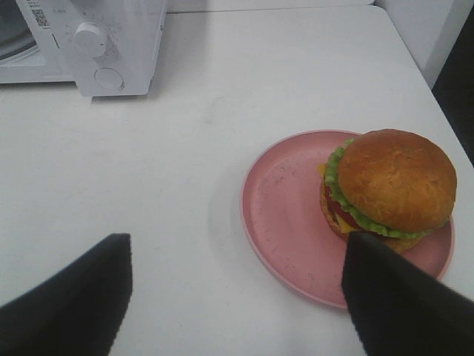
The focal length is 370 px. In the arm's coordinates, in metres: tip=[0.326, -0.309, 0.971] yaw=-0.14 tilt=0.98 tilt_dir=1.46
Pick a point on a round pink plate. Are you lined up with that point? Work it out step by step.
Round pink plate: at (285, 215)
Going straight down, the gripper lands: below the picture
Offset right in the picture: about 0.049 m
Offset up in the picture: about 0.137 m
Picture right, in the arm's axes = (cos(yaw), sin(yaw)) = (cos(-0.14), sin(-0.14)) = (0.990, -0.140)
Picture up, in the arm's axes = (-sin(yaw), cos(yaw)) = (0.140, 0.990)
Move = offset right * picture right + offset up * picture up = 0.049 * (0.990, -0.140) + 0.137 * (0.140, 0.990) = (0.068, 0.129) m
New position = tip + move = (0.326, -0.309) + (0.068, 0.129) = (0.394, -0.180) m
Distance to move = sqrt(0.068^2 + 0.129^2) = 0.146 m
Lined up (within 0.02 m)? 0.146 >= 0.02, so no
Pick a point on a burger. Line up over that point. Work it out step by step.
Burger: at (389, 186)
Going straight down, the gripper lands: below the picture
Offset right in the picture: about 0.116 m
Offset up in the picture: about 0.106 m
Picture right, in the arm's axes = (cos(yaw), sin(yaw)) = (cos(-0.14), sin(-0.14)) = (0.990, -0.140)
Picture up, in the arm's axes = (-sin(yaw), cos(yaw)) = (0.140, 0.990)
Move = offset right * picture right + offset up * picture up = 0.116 * (0.990, -0.140) + 0.106 * (0.140, 0.990) = (0.130, 0.089) m
New position = tip + move = (0.326, -0.309) + (0.130, 0.089) = (0.456, -0.220) m
Distance to move = sqrt(0.130^2 + 0.089^2) = 0.158 m
Lined up before moving (within 0.02 m)? 0.158 >= 0.02, so no
